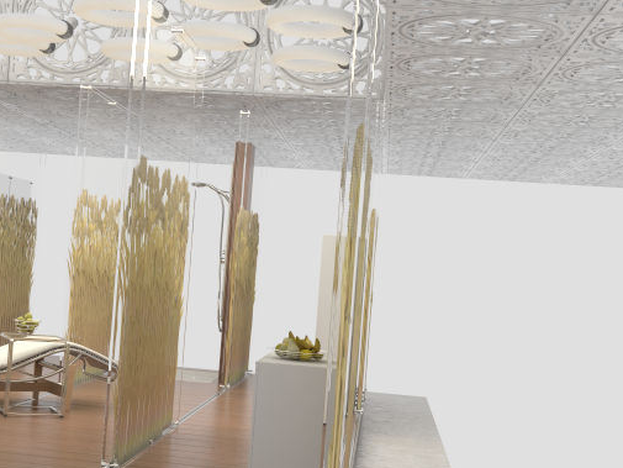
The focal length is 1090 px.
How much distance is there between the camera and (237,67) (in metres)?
10.5

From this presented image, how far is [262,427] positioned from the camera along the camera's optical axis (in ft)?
16.3

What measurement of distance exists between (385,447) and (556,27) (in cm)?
345

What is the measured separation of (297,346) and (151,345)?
4.94ft

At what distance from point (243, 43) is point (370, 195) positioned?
13.9ft

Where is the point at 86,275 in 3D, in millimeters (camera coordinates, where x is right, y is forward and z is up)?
(-1987, 9546, -371)

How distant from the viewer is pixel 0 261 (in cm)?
1084

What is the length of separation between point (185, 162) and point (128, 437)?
1985mm

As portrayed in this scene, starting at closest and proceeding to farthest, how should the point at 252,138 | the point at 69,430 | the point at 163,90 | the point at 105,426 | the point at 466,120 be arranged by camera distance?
the point at 105,426
the point at 163,90
the point at 69,430
the point at 252,138
the point at 466,120

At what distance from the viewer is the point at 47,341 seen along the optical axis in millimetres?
7479

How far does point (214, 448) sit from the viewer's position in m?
6.83

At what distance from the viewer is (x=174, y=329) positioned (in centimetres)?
719

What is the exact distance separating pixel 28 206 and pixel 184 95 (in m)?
5.18

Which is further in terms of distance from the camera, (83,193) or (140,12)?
(83,193)

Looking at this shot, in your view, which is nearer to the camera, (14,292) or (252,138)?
(252,138)

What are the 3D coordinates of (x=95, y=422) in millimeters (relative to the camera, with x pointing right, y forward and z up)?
(-1491, 7439, -1307)

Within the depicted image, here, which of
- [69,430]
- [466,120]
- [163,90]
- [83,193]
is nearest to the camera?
[163,90]

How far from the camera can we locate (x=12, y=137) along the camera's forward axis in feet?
36.0

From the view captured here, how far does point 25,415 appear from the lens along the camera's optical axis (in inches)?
295

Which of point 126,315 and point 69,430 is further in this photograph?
point 69,430

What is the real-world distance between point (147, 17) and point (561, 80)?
4.02m

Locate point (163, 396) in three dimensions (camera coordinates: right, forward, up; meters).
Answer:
(-0.95, 6.97, -1.05)

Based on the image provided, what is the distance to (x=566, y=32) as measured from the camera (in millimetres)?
7205
